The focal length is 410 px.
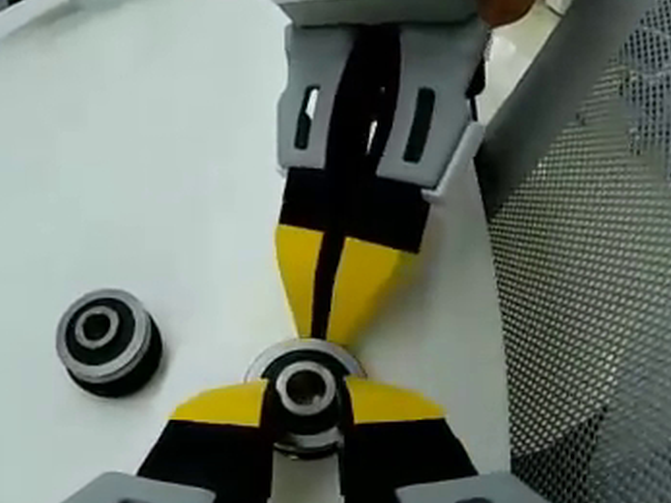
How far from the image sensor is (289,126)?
0.498 ft

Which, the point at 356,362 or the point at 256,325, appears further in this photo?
the point at 256,325

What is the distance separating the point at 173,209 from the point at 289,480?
0.485 feet

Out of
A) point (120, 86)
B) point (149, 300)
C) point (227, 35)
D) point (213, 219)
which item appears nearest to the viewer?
point (149, 300)

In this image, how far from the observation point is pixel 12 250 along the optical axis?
18.3 centimetres

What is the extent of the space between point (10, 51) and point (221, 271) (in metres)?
0.610

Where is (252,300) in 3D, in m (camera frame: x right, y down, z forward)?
(-0.035, 0.021, 0.172)

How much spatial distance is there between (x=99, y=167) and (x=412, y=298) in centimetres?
20.8

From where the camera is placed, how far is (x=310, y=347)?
0.140 meters

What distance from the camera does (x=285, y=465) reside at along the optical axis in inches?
5.02

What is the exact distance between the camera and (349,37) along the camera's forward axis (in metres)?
0.140

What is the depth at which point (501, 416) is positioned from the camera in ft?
0.456

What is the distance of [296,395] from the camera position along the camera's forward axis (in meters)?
0.134

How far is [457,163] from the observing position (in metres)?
0.126

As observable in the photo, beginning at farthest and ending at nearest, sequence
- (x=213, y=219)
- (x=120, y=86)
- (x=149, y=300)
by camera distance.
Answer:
1. (x=120, y=86)
2. (x=213, y=219)
3. (x=149, y=300)

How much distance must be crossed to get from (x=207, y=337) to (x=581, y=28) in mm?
254

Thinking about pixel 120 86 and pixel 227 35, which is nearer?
pixel 120 86

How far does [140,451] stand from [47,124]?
28.7 centimetres

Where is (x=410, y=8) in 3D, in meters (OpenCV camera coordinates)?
(0.025, -0.077, 0.113)

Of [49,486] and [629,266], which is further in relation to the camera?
[629,266]

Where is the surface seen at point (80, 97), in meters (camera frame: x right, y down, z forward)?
(-0.232, -0.132, 0.301)

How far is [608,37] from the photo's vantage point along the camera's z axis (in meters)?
0.167

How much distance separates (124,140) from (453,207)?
219 mm
